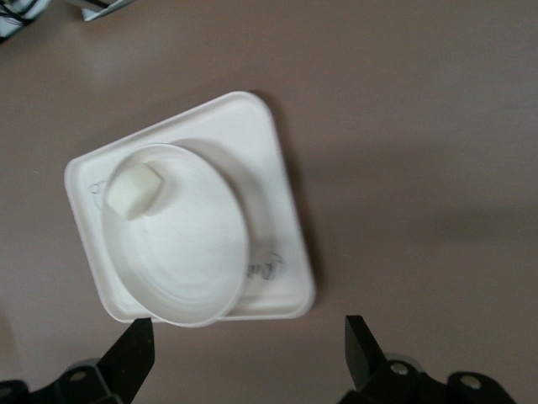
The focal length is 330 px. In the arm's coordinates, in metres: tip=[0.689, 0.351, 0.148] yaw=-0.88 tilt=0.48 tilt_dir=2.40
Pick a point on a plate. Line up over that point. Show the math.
Plate: pixel (180, 256)
Going straight down, the gripper lands at: (333, 241)
Gap right in the picture ≈ -0.179 m
Gap up in the picture ≈ -0.039 m
Picture right, in the arm's axes = (cos(yaw), sin(yaw)) = (cos(-0.88), sin(-0.88)) = (0.637, -0.771)
Picture up, in the arm's axes = (-sin(yaw), cos(yaw)) = (0.771, 0.637)
Move = gap right * picture right + gap up * picture up = -0.179 * (0.637, -0.771) + (-0.039) * (0.771, 0.637) = (-0.144, 0.113) m
Goal = tip + move = (0.689, 0.351) + (-0.144, 0.113) = (0.545, 0.464) m
Distance to move = sqrt((-0.144)^2 + 0.113^2) = 0.183 m
Lined up before the move (within 0.02 m)? 0.183 >= 0.02, so no
